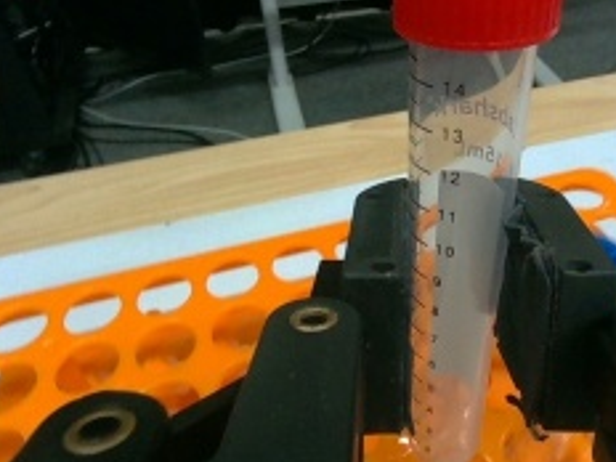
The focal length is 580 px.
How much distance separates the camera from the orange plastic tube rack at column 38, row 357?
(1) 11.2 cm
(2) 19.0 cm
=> 2
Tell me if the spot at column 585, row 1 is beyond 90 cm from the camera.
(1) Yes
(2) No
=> 1
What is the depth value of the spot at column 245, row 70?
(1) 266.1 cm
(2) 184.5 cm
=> 2
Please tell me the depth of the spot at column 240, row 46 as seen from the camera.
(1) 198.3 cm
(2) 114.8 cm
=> 1
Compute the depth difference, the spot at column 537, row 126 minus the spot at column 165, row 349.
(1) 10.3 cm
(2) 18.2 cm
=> 2
